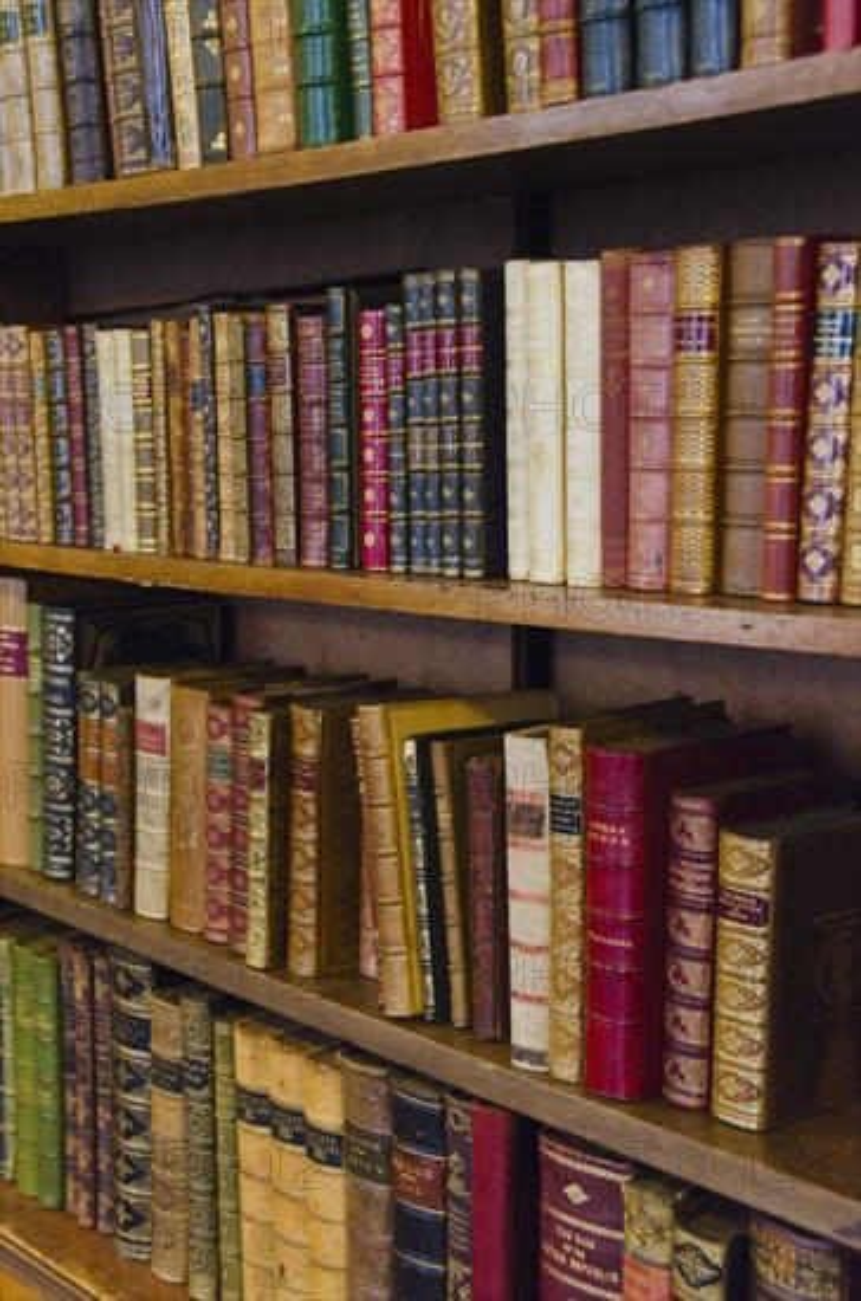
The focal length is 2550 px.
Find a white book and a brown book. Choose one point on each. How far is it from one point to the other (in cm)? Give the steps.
White book: pixel (583, 424), depth ≈ 167.7 cm
Brown book: pixel (743, 415), depth ≈ 159.7 cm
Gap across the image ≈ 9.6 cm
Depth gap = 167.7 − 159.7 = 8.0 cm
Distance = √(gap across the image² + depth gap²) = √(9.6² + 8.0²) = 12.5 cm
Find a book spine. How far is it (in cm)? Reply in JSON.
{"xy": [786, 415], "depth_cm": 156.0}
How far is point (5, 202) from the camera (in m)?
2.048
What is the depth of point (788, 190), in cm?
177.0
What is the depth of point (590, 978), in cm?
168.3
